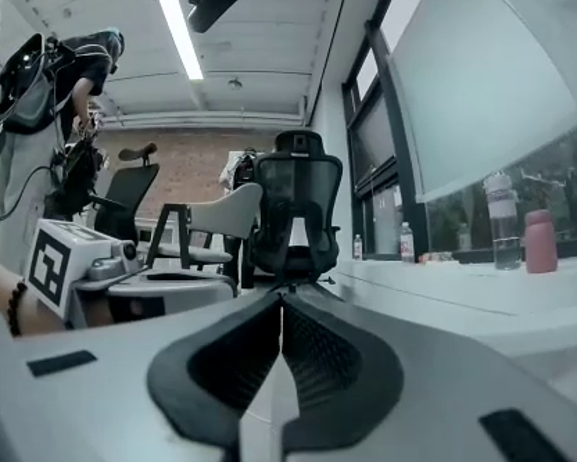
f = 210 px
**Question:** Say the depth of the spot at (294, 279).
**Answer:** I'd say 114.8 centimeters.

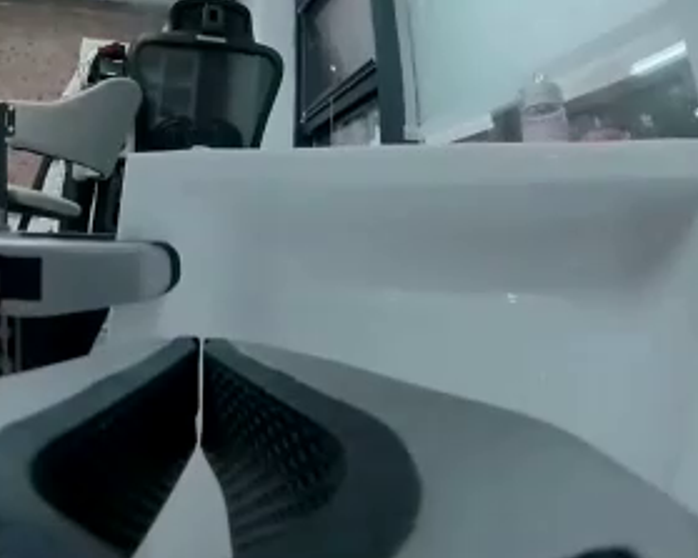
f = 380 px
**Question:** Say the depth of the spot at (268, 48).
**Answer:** I'd say 105.9 centimeters.

